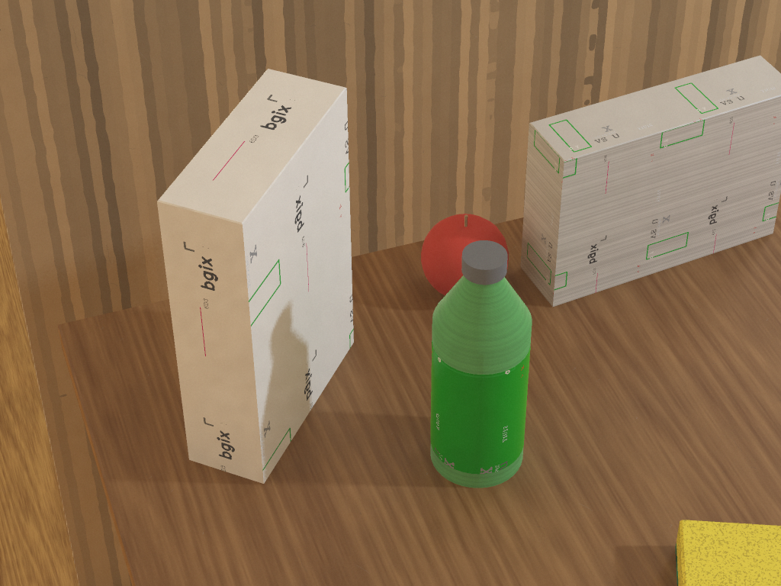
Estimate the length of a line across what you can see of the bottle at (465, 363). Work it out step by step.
Actual span ≈ 6.6 cm
Edges: (431, 362), (528, 365)
Span in the image = √((528 − 431)² + (365 − 362)²) = 97 px
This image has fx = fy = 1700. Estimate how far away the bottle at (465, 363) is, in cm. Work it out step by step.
Distance from the camera = focal length × actual span / span in the image = 1700 × 6.6 / 97 = 115.7 cm
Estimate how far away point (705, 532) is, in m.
1.151
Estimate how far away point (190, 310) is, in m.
1.135
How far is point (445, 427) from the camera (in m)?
1.194
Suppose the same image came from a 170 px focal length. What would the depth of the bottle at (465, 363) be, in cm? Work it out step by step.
Distance from the camera = focal length × actual span / span in the image = 170 × 6.6 / 97 = 11.6 cm
